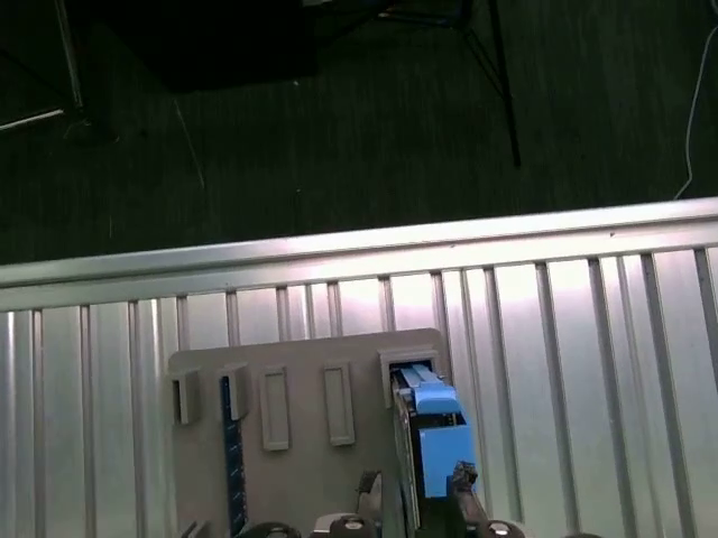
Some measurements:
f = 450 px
Relative to the camera, is the point at (632, 230) farther off than the point at (569, 110)? Format: JSON
Answer: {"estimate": false}
Relative to the camera, is the point at (617, 393) farther off than the point at (533, 107)? Format: JSON
Answer: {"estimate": false}
Relative to the camera, is the point at (80, 84) farther off than the point at (348, 386)? Format: JSON
Answer: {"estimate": true}
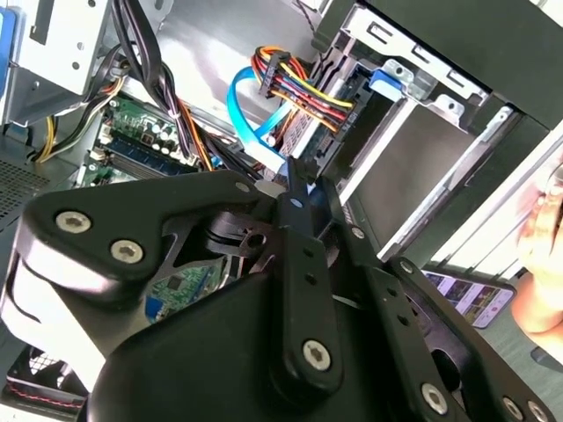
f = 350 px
Relative to the camera, is the point at (516, 258) farther off than the point at (400, 173)? Format: JSON
Answer: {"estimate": true}
Relative to the camera, is the point at (508, 69) farther off than the point at (312, 69)? Format: JSON
Answer: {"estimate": false}
Relative to the camera, is the point at (281, 192) farther off than the point at (473, 323)? Format: JSON
Answer: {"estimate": false}
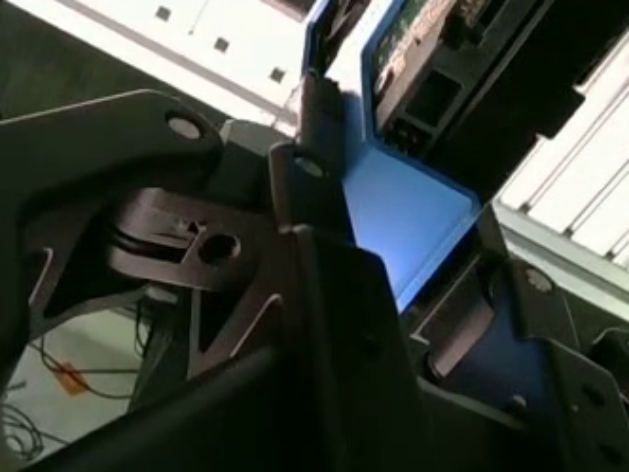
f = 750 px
Relative to the camera, is the point at (10, 264) farther off than the point at (110, 78)? Format: JSON
Answer: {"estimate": false}
Relative to the camera, is the point at (89, 338) farther off than the point at (72, 241)? Format: JSON
Answer: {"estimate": true}
Relative to the camera, is the point at (624, 190) farther off than the point at (398, 232)? Format: JSON
Answer: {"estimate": true}
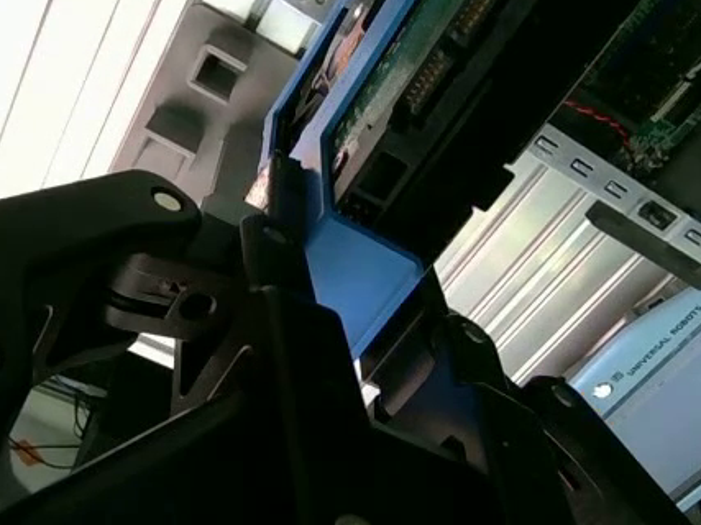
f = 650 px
Relative to the camera, is the point at (319, 263) farther off than the point at (447, 445)? Format: JSON
Answer: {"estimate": true}
Relative to the camera, is the point at (445, 379) farther off than the point at (631, 366)? Format: JSON
Answer: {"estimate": false}
Relative to the camera, is the point at (521, 233) farther off than the point at (458, 396)? Format: JSON
Answer: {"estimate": true}
